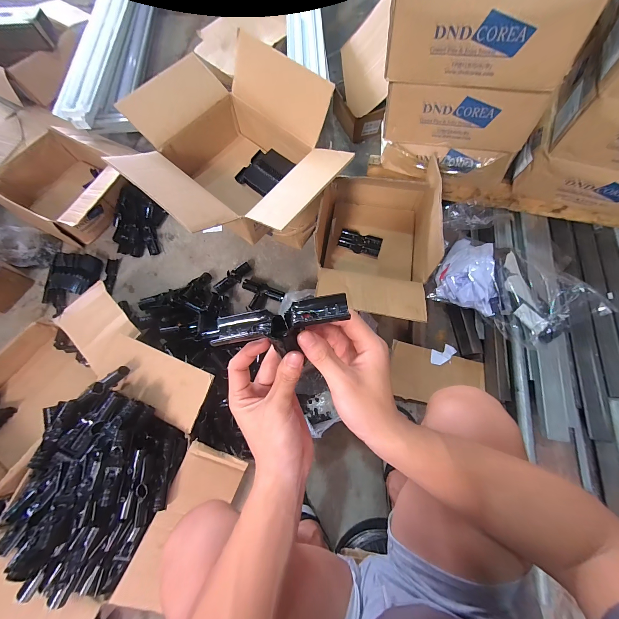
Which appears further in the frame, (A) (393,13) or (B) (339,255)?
(B) (339,255)

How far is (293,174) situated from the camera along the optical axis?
0.679 metres

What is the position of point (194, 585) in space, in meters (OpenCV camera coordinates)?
(-0.116, 0.279, 0.276)

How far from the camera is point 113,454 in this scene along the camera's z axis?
0.509m

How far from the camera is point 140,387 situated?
0.615 meters

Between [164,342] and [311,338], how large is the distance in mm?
680

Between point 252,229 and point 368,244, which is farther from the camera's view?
point 368,244

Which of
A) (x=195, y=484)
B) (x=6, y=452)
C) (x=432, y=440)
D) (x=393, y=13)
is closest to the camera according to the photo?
(x=432, y=440)

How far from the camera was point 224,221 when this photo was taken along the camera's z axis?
61.5 cm

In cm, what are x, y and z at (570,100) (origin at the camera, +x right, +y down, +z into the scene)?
(58.5, -46.8, 61.1)

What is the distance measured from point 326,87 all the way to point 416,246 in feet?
1.534

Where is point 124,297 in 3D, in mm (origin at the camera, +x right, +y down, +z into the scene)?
(-575, -38, 847)

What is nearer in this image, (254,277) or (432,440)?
(432,440)

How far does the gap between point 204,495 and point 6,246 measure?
1077mm

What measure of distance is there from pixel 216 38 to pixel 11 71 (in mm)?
805

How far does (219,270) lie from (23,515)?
2.221 feet

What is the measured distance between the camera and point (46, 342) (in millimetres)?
735

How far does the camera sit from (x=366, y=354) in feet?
0.847

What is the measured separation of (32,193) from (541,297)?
1.623 m

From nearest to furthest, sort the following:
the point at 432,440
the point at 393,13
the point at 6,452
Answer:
the point at 432,440 < the point at 393,13 < the point at 6,452

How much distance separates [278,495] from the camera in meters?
0.250

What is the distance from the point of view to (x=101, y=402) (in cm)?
59.0

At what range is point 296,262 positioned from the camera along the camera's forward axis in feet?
2.843
